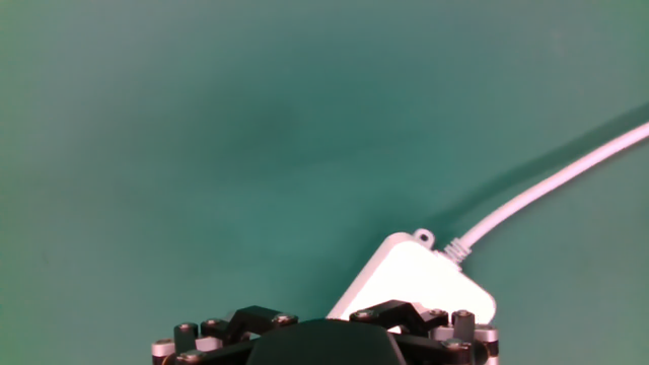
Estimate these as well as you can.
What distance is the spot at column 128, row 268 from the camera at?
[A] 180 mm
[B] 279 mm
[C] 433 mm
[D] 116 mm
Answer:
[B]
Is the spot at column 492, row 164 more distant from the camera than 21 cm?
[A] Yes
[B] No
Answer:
[A]
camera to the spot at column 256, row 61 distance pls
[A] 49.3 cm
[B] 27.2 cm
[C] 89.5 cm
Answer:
[B]
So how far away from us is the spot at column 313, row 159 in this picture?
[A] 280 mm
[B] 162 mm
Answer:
[A]
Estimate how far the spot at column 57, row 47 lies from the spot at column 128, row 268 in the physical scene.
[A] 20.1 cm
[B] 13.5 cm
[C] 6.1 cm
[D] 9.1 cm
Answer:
[B]
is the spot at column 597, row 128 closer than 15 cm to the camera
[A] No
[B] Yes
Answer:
[A]
